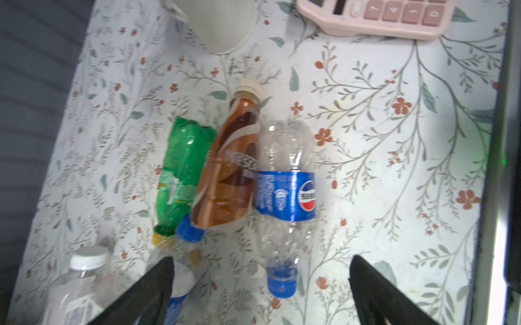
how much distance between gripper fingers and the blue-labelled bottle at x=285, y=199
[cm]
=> Estimated at 7.5 cm.
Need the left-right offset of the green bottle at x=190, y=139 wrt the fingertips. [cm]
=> My estimate is 8.3 cm to the left.
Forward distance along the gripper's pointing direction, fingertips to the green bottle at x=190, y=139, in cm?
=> 14.3 cm in the pointing direction.
